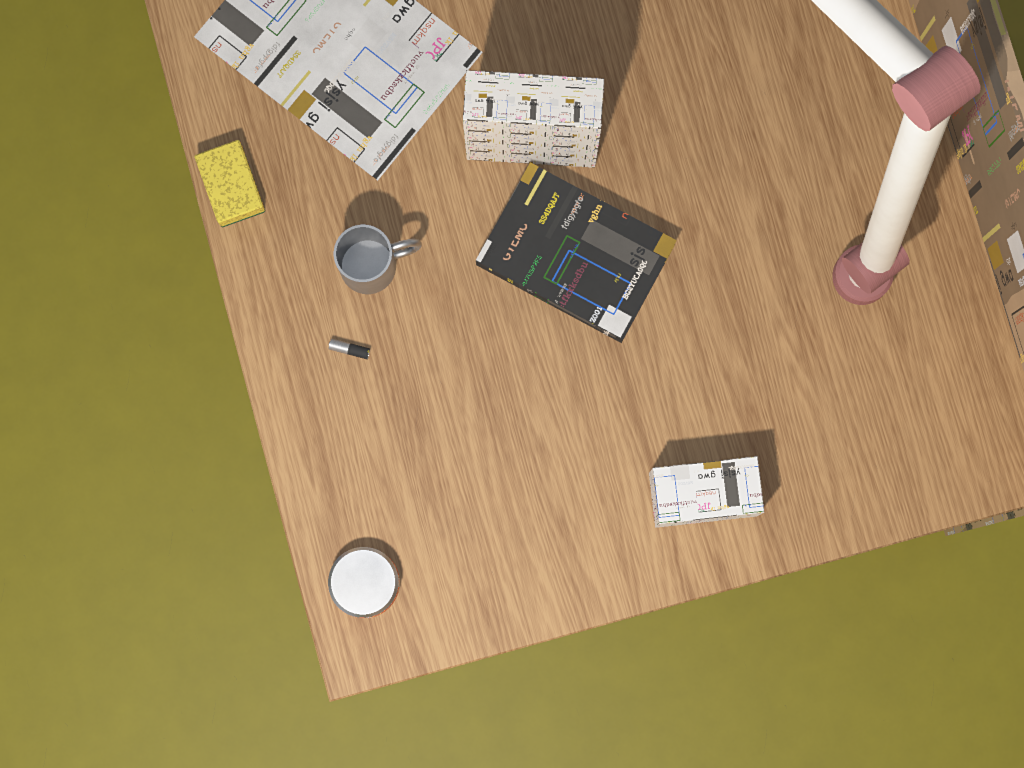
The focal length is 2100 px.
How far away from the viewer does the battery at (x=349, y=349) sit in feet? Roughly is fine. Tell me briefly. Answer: That's 8 feet.
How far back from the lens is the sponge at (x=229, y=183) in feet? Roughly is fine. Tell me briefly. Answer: About 8 feet from the camera.
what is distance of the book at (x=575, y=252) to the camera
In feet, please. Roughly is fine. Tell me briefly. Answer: Roughly 8 feet.
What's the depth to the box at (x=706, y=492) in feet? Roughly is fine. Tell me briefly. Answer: 8 feet or so.
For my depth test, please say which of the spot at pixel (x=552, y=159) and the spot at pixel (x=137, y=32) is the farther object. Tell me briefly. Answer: Probably the spot at pixel (x=137, y=32).
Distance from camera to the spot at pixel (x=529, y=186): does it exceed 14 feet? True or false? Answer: false
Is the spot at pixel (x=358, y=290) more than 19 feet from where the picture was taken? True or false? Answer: false
